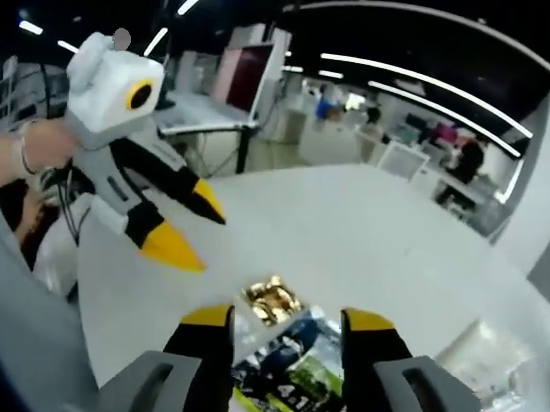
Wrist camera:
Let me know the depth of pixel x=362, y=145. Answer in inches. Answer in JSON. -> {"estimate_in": 96.6}
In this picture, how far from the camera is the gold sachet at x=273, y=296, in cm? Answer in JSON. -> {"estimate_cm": 27.0}
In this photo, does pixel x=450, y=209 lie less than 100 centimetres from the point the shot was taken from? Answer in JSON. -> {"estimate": false}
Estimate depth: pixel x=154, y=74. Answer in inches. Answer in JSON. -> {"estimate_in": 4.6}
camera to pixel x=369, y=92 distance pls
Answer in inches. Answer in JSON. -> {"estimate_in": 133.0}
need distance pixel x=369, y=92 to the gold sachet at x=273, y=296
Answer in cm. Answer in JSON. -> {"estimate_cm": 427.3}
